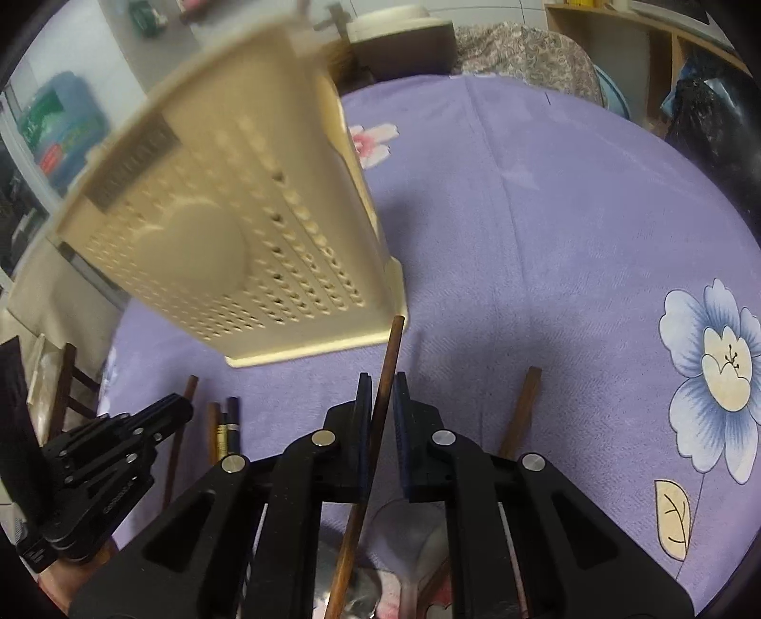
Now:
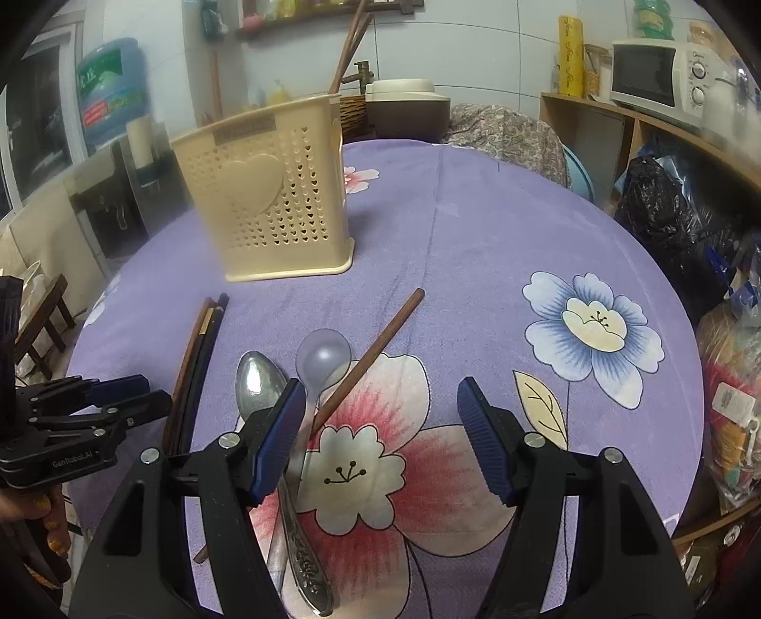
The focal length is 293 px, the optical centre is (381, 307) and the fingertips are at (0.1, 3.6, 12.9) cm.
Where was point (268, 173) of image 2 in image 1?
[216, 234]
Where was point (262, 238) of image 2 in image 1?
[253, 318]
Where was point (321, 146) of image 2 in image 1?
[302, 140]
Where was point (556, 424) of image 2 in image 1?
[683, 533]
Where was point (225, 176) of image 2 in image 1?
[146, 257]
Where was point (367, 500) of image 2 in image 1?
out of view
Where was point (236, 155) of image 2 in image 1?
[141, 217]
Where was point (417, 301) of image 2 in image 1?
[534, 394]
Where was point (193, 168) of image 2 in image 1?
[99, 255]
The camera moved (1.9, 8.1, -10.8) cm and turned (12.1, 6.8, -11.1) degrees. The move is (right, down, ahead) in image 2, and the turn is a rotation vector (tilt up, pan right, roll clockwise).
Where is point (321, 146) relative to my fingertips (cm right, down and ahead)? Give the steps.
Same point in image 1: (302, 140)
Lens distortion: too large to triangulate
Depth ≈ 18.2 cm
Right of the camera ≈ -4.2 cm
Down from the camera ≈ -11.3 cm
Offset = (right, down, depth) − fingertips = (-4.2, -11.3, 18.2) − (0.1, 3.6, 12.9) = (-4.3, -14.9, 5.3) cm
Between the fingers? no
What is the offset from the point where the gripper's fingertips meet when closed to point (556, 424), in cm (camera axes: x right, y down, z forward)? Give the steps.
Same point in image 1: (683, 533)
Lens distortion: too large to triangulate
Depth ≈ 14.1 cm
Right of the camera ≈ 10.4 cm
Down from the camera ≈ 6.9 cm
Offset = (right, down, depth) − fingertips = (10.4, 6.9, 14.1) − (0.1, 3.6, 12.9) = (10.3, 3.3, 1.2) cm
Between the fingers? no
